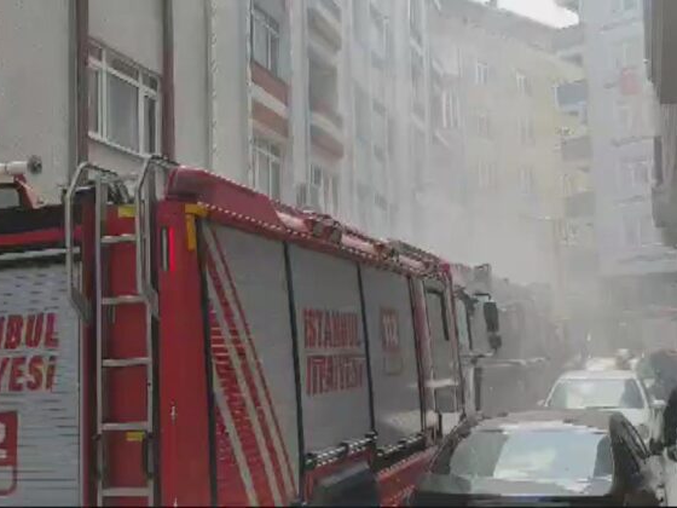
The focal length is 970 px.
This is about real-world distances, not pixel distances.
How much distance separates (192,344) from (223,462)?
493 mm

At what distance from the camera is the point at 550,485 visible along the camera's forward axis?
16.6ft

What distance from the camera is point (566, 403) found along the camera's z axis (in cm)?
1274

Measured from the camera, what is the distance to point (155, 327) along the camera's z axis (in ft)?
12.5

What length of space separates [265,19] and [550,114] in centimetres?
2659

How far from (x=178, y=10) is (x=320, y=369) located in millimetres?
8985

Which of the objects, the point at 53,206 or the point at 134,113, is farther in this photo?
the point at 134,113

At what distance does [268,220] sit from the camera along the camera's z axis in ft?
14.8

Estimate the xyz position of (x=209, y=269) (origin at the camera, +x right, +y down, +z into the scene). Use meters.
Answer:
(-0.52, 0.06, 3.94)

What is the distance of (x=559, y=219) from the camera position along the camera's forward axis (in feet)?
130

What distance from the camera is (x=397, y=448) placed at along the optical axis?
20.4 feet

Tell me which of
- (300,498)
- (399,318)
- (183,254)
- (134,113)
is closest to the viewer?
(183,254)

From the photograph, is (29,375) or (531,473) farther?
(531,473)

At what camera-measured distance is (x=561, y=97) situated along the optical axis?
144 feet

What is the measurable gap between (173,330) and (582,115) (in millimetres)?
42682

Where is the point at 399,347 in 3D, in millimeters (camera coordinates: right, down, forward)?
(416, 638, 6626)

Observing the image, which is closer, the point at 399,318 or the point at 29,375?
the point at 29,375

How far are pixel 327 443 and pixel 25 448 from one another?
1546 millimetres

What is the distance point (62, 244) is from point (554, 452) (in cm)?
298

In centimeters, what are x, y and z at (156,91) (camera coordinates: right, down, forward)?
(-230, -206, 1243)

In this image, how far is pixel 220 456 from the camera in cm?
385

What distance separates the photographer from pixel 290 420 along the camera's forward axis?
4.50m

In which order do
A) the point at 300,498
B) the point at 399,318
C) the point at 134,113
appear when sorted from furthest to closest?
the point at 134,113
the point at 399,318
the point at 300,498
